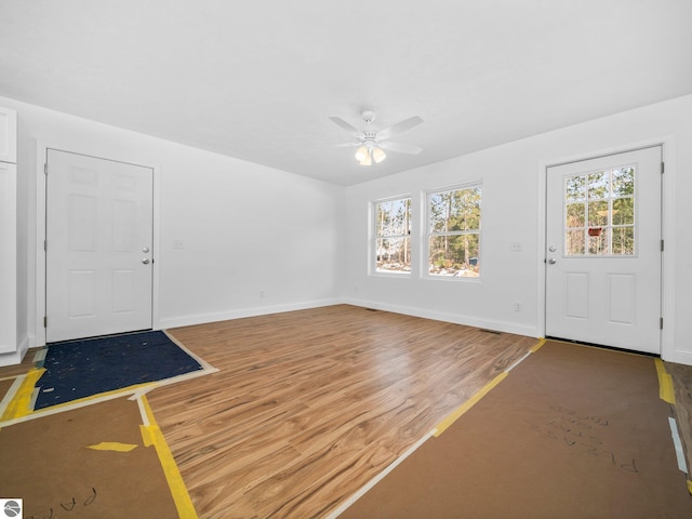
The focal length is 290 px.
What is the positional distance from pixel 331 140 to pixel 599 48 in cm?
270

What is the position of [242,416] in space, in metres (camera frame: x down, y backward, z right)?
(1.00, -1.84, -0.65)

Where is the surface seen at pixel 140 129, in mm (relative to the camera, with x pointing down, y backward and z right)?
(-1644, -3664, -2600)

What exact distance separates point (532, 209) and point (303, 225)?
375cm

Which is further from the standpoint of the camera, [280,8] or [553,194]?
[553,194]

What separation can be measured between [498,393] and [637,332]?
2.11 meters

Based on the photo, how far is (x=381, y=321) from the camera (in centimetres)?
455

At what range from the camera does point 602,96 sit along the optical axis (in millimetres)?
2809

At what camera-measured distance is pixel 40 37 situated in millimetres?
2117

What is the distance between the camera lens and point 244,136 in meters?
3.83

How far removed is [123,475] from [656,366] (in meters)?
4.15

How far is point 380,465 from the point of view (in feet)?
4.63

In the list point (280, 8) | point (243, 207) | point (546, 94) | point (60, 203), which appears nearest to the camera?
point (280, 8)

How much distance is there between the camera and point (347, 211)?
6.34 meters

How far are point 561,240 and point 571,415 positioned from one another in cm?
238

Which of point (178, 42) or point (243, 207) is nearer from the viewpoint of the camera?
point (178, 42)

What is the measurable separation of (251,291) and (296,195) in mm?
1979

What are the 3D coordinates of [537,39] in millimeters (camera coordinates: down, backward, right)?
(-1578, -2082, 1376)

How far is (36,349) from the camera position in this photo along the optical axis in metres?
3.06

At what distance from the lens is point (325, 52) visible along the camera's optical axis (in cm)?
223

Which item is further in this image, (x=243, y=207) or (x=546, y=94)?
(x=243, y=207)

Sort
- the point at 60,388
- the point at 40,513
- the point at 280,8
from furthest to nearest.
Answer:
the point at 60,388, the point at 280,8, the point at 40,513

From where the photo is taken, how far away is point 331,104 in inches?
116
